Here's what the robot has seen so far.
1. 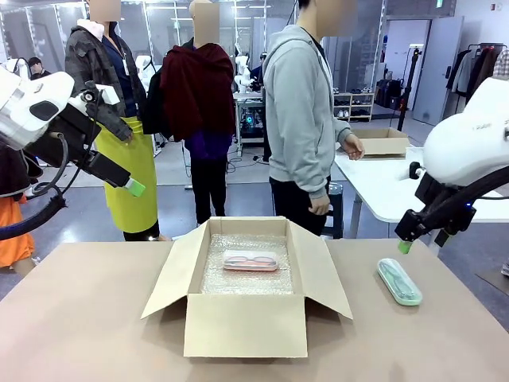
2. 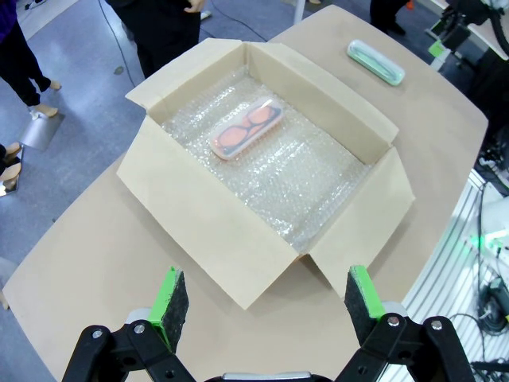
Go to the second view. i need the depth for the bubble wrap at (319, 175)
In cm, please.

53.2 cm from the camera.

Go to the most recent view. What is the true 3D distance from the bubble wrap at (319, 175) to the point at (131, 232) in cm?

It's about 36.2 cm.

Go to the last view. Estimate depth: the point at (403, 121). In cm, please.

Maybe 60.0 cm.

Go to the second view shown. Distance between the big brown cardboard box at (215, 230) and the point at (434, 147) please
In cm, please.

Looks like 52.9 cm.

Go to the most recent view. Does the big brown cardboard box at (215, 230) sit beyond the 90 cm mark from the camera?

No

